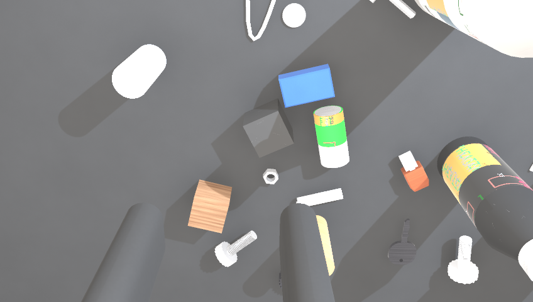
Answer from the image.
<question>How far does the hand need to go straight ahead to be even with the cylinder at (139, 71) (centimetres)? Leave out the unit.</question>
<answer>22.7</answer>
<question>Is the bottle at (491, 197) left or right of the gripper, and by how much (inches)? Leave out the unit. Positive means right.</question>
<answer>7.1</answer>
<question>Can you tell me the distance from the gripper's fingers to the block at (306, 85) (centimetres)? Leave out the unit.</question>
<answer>27.7</answer>
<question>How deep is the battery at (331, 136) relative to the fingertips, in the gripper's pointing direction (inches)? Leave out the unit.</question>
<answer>10.3</answer>
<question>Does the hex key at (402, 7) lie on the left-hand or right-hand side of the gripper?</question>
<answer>right</answer>
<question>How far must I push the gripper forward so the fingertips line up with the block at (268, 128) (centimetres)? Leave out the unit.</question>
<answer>25.6</answer>
